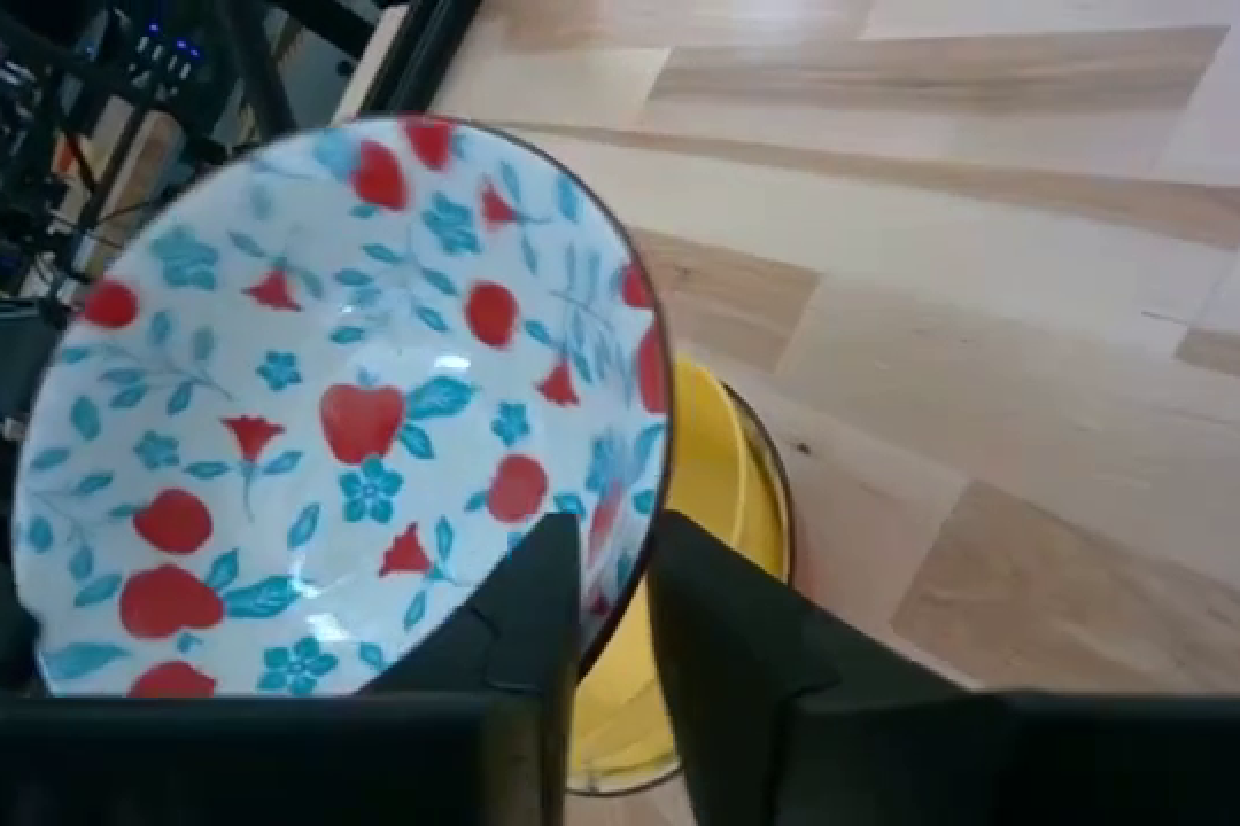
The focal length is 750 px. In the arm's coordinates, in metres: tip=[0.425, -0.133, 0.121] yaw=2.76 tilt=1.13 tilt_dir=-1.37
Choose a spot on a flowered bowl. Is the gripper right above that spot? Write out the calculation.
Flowered bowl: pixel (357, 379)
Going straight down, the gripper lands at: (983, 657)
Offset right in the picture ≈ -0.060 m
Offset up in the picture ≈ 0.051 m
Picture right, in the arm's axes = (cos(yaw), sin(yaw)) = (cos(2.76), sin(2.76)) = (-0.928, 0.372)
Picture up, in the arm's axes = (-sin(yaw), cos(yaw)) = (-0.372, -0.928)
Move = offset right × picture right + offset up × picture up = -0.060 × (-0.928, 0.372) + 0.051 × (-0.372, -0.928) = (0.037, -0.070) m
Target = tip + move = (0.425, -0.133) + (0.037, -0.070) = (0.462, -0.203) m
Distance to move = √(0.037² + (-0.070)²) = 0.079 m
Lined up (within 0.02 m)? 0.079 ≥ 0.02, so no
